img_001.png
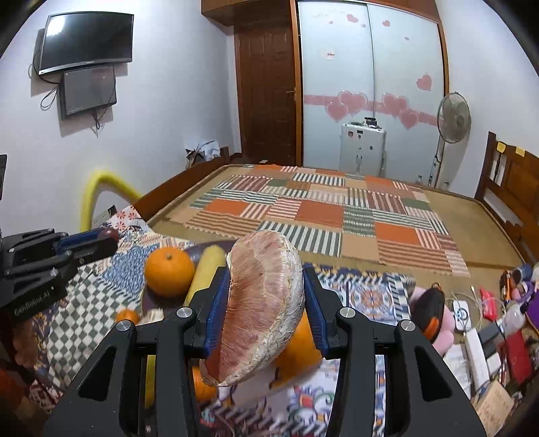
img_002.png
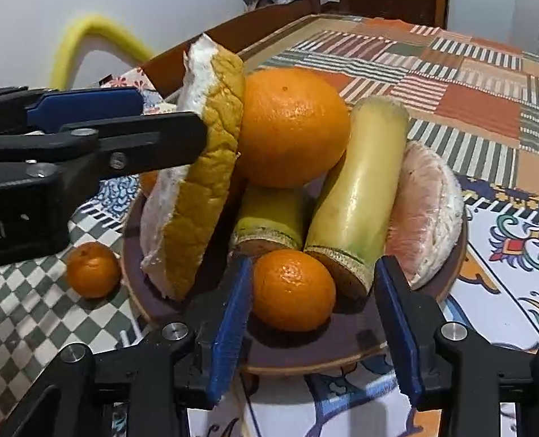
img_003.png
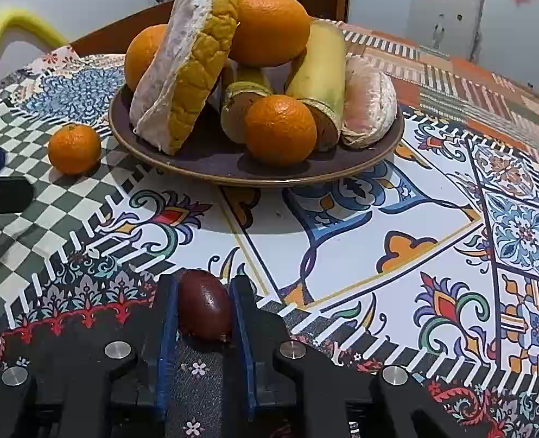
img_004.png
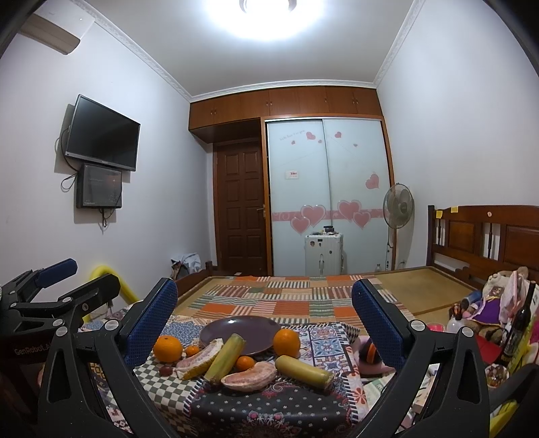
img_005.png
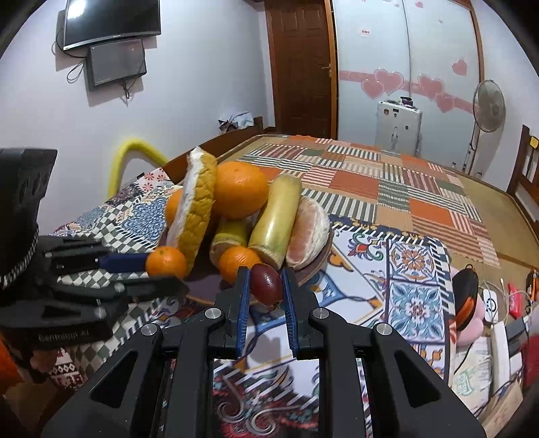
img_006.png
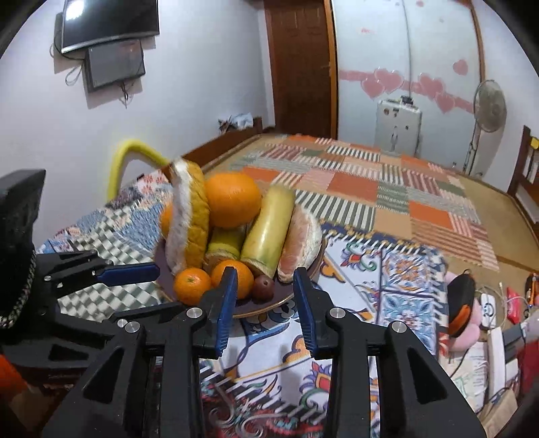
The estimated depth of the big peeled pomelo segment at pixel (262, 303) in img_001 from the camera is 10 centimetres.
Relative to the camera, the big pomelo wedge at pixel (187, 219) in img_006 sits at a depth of 17 centimetres.
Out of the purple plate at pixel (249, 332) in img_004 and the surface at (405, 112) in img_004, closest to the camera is the purple plate at pixel (249, 332) in img_004.
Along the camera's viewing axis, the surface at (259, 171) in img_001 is 122 centimetres out.
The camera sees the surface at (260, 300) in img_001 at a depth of 10 centimetres.
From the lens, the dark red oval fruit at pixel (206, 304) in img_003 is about 11 centimetres away.
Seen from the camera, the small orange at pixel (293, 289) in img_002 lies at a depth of 13 centimetres.
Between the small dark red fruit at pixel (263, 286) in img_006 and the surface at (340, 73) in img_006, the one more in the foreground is the small dark red fruit at pixel (263, 286) in img_006.
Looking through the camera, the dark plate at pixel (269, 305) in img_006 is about 16 centimetres away.
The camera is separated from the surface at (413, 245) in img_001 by 58 centimetres.
